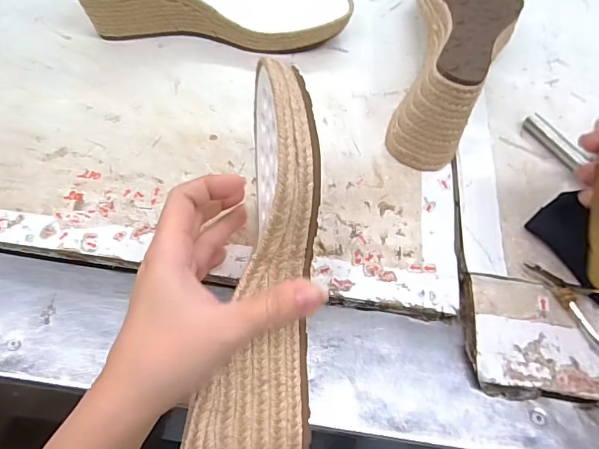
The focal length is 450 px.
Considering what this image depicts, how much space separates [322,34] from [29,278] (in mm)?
327

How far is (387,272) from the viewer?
334 mm

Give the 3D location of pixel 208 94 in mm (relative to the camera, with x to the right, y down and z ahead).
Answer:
(-83, -116, 402)

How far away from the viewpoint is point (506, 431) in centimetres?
29.9

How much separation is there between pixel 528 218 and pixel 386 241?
0.353 ft

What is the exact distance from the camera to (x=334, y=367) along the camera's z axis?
0.307m

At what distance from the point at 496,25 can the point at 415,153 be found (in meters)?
0.131

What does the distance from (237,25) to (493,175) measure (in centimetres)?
25.4

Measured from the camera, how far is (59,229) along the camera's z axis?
0.318 meters

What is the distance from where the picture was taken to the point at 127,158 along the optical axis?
35.9 cm

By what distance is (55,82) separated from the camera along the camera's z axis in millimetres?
393

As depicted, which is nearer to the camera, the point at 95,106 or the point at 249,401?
the point at 249,401

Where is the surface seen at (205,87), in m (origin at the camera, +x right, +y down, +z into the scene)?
(-0.087, -0.124, 0.407)

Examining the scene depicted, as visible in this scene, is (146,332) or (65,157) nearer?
(146,332)

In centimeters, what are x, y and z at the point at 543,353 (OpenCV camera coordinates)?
(15.4, 8.4, 31.3)

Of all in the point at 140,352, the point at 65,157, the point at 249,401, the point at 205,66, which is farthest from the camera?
the point at 205,66

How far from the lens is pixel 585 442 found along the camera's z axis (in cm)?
30.1

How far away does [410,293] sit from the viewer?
0.329 m

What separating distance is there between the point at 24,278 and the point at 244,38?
28.4 cm

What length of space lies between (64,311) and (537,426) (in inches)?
12.83

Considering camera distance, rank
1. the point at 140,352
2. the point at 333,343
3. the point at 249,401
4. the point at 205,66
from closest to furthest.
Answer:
the point at 140,352 → the point at 249,401 → the point at 333,343 → the point at 205,66

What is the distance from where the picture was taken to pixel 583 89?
44.4 cm

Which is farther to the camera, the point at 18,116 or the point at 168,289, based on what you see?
the point at 18,116
